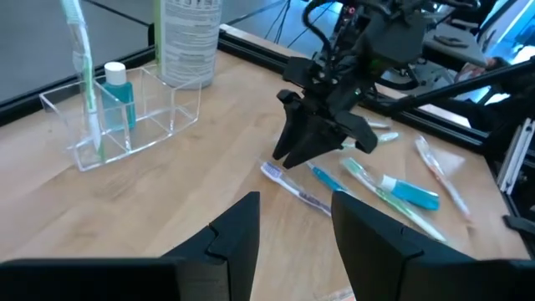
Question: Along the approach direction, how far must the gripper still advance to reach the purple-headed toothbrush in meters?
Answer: Along the gripper's pointing direction, the purple-headed toothbrush lies ahead of the fingertips by 0.237 m.

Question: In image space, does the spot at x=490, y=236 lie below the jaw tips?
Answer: Yes.

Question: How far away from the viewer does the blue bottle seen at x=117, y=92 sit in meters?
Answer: The range from the camera to the blue bottle seen at x=117, y=92 is 0.317 m.

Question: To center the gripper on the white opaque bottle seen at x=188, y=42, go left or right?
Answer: In this image, the white opaque bottle seen at x=188, y=42 sits on the gripper's left.

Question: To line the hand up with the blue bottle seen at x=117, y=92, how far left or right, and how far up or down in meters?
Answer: The in-plane displacement between the gripper axis and the blue bottle seen at x=117, y=92 amounts to 0.190 m to the left and 0.015 m up.

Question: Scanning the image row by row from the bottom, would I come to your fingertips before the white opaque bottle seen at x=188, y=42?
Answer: Yes.

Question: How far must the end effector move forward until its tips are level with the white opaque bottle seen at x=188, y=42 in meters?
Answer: Depth-wise, along the approach, the white opaque bottle seen at x=188, y=42 lies in front of the fingers by 0.378 m.

